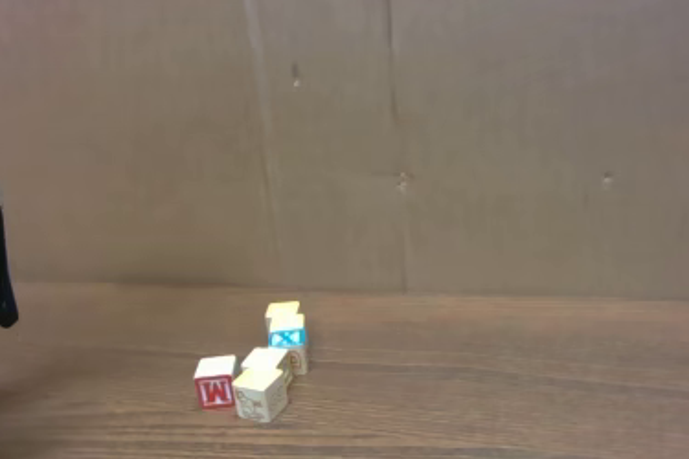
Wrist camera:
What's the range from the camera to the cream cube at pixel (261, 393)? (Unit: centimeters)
44.2 centimeters.

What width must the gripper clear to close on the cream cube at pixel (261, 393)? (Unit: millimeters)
38 millimeters.

